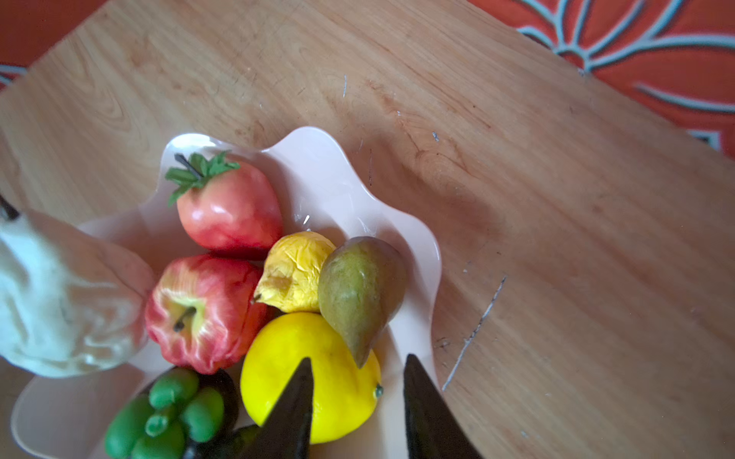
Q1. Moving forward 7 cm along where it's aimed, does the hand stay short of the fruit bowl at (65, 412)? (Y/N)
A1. N

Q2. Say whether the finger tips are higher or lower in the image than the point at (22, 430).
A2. higher

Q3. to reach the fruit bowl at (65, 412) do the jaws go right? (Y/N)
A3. N

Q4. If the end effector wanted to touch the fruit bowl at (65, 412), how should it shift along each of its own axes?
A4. 184 mm left, 82 mm down, 30 mm forward

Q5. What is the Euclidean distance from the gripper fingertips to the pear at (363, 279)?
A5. roughly 41 mm

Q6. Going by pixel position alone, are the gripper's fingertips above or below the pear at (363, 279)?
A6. below

